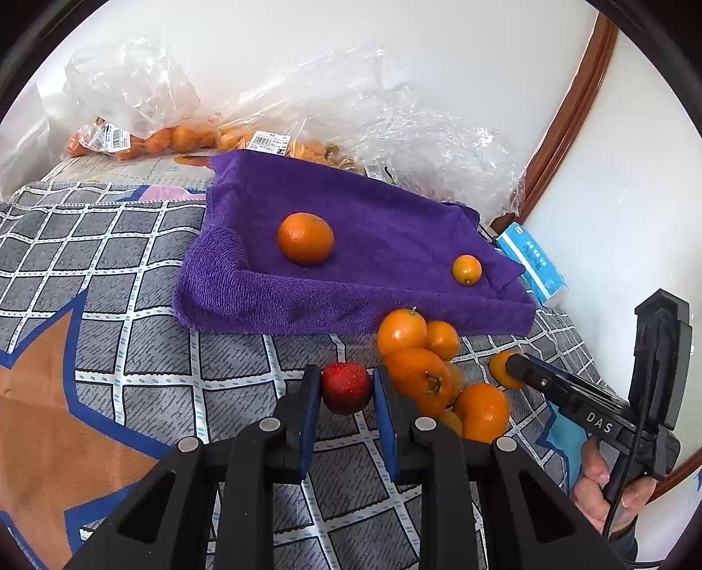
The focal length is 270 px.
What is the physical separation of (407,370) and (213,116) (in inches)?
16.24

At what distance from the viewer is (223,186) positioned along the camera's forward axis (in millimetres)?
168

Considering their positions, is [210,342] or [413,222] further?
[413,222]

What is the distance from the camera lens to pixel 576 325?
0.477 metres

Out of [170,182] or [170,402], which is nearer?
[170,402]

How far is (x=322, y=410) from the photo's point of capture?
0.129 m

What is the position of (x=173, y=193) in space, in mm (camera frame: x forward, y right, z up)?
(202, -164, 106)

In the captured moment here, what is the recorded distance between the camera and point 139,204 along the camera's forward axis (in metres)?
0.172

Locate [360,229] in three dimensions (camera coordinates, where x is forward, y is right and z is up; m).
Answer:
(0.273, 0.015, 0.078)

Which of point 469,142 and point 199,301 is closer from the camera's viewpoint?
point 199,301

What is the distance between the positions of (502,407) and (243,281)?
6.14 inches

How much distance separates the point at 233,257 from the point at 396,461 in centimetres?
11.1

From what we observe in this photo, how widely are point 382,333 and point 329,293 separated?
4.4 centimetres

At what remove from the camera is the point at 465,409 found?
5.38 inches

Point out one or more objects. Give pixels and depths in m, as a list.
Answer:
- small red fruit [347,386]: 0.109 m
- small orange [467,270]: 0.269 m

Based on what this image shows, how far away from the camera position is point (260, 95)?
27.6cm

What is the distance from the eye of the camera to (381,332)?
16.3 cm

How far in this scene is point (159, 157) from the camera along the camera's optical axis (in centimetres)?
23.6
